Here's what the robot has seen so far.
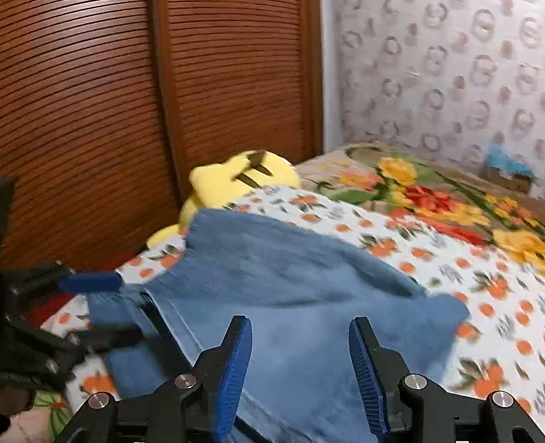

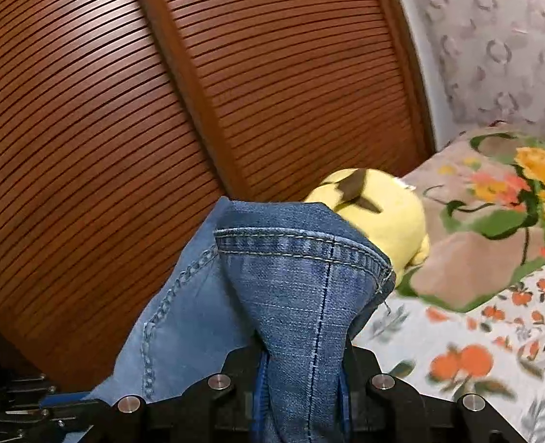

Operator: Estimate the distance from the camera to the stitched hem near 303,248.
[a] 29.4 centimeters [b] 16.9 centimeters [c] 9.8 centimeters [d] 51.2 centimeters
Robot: c
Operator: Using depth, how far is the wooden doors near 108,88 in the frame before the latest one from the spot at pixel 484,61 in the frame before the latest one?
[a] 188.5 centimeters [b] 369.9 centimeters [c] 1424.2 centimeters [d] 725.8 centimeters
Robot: a
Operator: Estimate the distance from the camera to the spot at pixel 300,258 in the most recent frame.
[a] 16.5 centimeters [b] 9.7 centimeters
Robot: b
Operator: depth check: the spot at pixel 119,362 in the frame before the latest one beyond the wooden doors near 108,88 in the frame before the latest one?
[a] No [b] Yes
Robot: a
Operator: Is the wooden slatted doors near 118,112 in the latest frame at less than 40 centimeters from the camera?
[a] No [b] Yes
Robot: a
